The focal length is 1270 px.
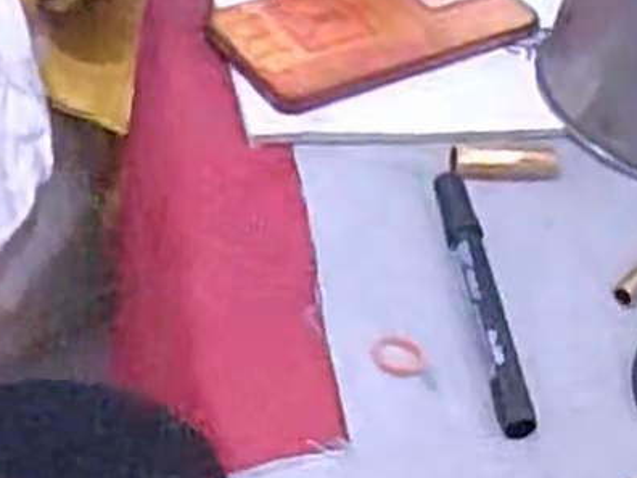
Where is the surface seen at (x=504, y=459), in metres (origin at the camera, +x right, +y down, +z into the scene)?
(0.068, 0.081, 0.464)

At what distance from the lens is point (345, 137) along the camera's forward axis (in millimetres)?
576

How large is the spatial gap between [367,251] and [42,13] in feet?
1.521

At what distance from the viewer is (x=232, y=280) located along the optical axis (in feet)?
1.682

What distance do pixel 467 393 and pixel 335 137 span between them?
0.149 meters

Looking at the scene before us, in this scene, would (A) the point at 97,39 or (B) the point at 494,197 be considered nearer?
(B) the point at 494,197

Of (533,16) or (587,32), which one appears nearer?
(587,32)

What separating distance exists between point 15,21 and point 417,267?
369 millimetres

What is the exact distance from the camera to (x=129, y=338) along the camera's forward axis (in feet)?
1.658

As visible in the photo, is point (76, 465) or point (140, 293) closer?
point (76, 465)

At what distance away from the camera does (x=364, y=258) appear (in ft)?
1.727

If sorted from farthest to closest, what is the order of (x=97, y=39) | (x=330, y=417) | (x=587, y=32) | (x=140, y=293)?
(x=97, y=39), (x=587, y=32), (x=140, y=293), (x=330, y=417)

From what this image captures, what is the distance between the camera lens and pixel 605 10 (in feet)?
1.840

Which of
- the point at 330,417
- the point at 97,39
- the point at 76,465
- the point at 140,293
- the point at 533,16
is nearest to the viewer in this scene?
the point at 76,465

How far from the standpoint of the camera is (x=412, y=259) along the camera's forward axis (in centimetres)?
52.4

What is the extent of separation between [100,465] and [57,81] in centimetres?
49.6

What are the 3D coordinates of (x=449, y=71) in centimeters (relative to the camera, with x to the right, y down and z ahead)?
(6.3, -8.0, 60.9)

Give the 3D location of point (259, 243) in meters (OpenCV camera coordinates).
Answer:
(-0.024, 0.002, 0.527)

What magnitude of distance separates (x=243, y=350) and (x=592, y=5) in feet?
0.748

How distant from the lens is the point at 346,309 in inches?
20.08

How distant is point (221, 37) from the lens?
603mm

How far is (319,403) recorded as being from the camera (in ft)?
1.527
